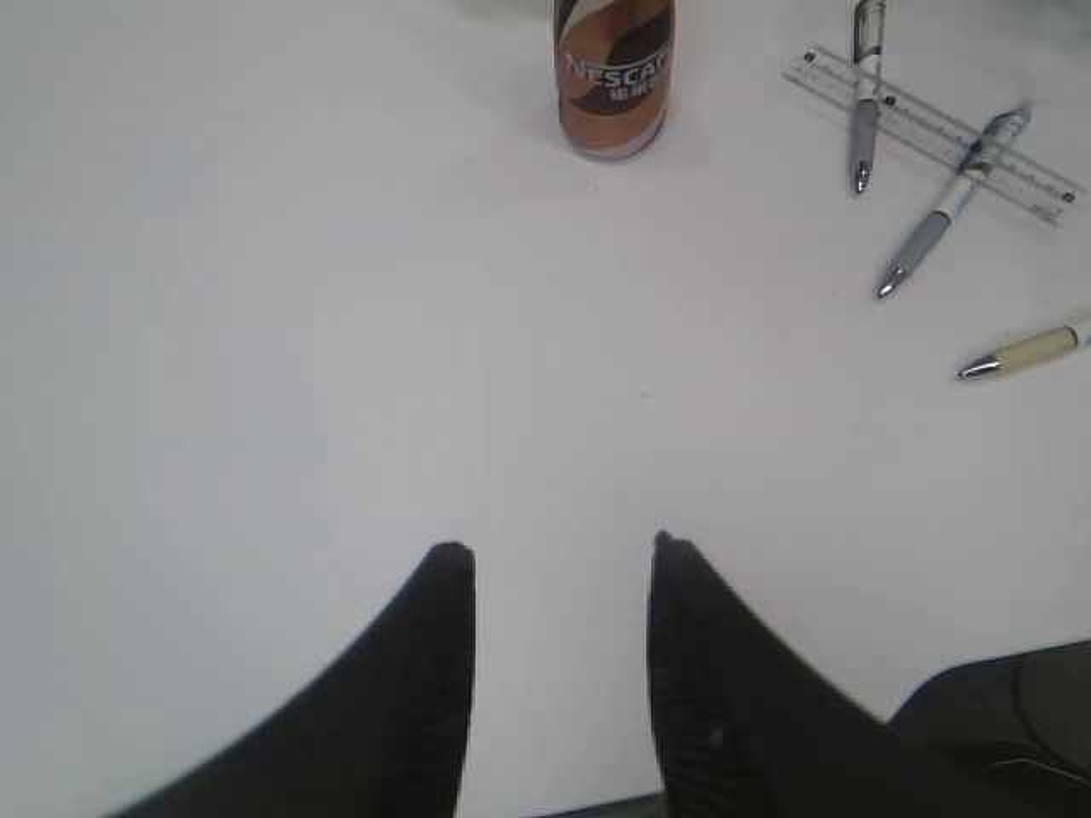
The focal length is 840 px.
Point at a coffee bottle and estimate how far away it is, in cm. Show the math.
Position in the image: (614, 79)
Opposite edges: (556, 80), (670, 80)
Size in the image = 670 - 556 = 114 px
Actual size ≈ 5.6 cm
Distance = focal length * actual size / size in the image = 840 * 5.6 / 114 = 41.3 cm
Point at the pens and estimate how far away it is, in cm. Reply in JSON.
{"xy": [952, 198], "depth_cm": 42.4}
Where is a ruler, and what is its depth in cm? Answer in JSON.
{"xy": [938, 120], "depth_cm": 45.2}
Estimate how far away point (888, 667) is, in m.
0.346
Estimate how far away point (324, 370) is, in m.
0.413
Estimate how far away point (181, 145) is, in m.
0.474
